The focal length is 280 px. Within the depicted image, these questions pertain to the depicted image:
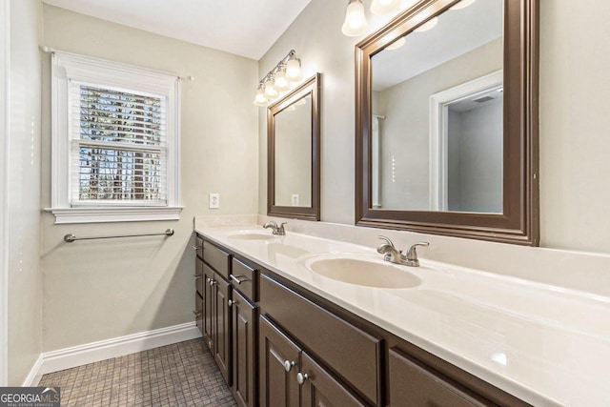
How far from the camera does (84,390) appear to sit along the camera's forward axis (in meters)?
1.65

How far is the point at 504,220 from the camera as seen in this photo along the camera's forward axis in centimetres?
85

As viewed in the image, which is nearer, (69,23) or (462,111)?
(462,111)

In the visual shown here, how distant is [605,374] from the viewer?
38 cm

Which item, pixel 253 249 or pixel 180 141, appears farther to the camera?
pixel 180 141

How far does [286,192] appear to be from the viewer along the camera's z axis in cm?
210

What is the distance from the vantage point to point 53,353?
6.09 ft

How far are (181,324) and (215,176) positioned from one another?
1222 mm

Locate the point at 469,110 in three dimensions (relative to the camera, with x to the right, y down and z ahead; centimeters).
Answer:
(58, -33, 99)

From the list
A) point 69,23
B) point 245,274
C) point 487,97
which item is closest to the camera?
point 487,97

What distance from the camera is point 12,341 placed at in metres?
1.32

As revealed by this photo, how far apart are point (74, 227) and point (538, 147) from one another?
2.51 metres

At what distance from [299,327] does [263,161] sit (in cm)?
180

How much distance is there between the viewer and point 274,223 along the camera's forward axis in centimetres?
209

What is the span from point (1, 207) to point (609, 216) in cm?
194

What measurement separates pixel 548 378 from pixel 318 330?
0.51 meters

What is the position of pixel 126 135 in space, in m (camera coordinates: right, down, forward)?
(-1.31, -0.50, 2.07)

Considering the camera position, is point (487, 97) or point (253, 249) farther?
point (253, 249)

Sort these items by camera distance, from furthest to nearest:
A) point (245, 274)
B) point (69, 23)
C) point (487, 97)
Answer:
point (69, 23)
point (245, 274)
point (487, 97)

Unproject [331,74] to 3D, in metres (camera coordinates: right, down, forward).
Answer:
(0.15, -0.75, 1.63)

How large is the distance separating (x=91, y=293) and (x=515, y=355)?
7.93 feet

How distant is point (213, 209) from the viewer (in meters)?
2.37

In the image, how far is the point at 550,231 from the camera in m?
0.77
